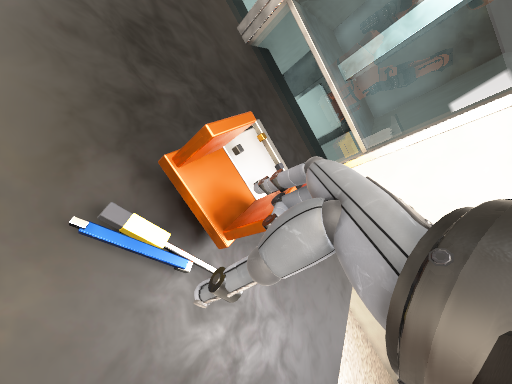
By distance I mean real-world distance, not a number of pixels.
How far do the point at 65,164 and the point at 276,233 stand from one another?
28.3 centimetres

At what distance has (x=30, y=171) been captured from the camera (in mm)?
213

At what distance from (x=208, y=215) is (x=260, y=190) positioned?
0.450ft

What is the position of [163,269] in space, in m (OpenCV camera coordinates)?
(-0.127, 0.107, 0.274)

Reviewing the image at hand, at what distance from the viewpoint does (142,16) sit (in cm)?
39.0

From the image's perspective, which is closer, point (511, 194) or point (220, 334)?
point (220, 334)

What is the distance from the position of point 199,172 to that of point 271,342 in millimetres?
330

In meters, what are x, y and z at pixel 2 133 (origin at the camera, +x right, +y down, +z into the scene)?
(-0.264, -0.061, 0.207)

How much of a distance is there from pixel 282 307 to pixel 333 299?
0.741 feet

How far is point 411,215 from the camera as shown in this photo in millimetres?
64

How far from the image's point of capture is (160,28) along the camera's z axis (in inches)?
16.29

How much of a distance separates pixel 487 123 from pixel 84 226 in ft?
5.849

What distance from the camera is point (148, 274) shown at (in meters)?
0.260

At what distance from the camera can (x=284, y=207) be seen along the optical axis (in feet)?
0.479

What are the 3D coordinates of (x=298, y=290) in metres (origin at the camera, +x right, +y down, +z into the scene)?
(0.098, 0.228, 0.461)

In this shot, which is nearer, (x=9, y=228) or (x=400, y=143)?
(x=9, y=228)

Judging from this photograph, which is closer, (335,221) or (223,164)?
(335,221)

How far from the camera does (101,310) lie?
21.8 cm

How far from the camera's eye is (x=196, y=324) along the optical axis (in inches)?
11.10

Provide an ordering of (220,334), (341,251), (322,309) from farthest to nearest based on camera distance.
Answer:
1. (322,309)
2. (220,334)
3. (341,251)

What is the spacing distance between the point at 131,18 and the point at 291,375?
0.727 m

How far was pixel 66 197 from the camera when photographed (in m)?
0.227

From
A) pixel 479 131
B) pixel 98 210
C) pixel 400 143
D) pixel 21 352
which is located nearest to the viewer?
pixel 21 352
